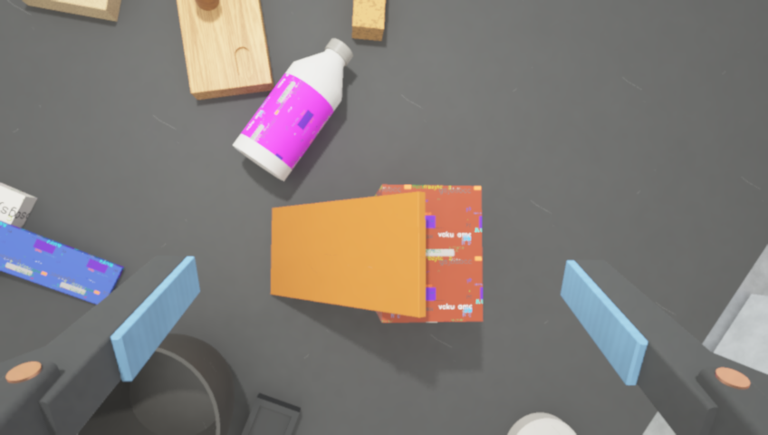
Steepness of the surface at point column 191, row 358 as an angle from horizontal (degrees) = 90
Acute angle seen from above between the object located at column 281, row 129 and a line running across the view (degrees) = 56
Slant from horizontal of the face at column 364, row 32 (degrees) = 90
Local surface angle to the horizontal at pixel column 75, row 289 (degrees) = 9
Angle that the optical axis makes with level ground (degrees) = 83
